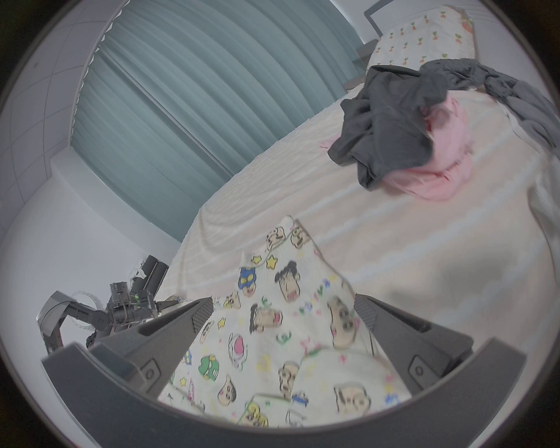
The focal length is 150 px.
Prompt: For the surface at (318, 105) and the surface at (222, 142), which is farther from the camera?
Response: I'd go with the surface at (222, 142).

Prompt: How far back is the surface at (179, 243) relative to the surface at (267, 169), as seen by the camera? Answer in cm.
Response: I'd say 152.0 centimetres.

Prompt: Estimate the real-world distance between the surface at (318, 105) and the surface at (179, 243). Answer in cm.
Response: Approximately 263.8 centimetres.

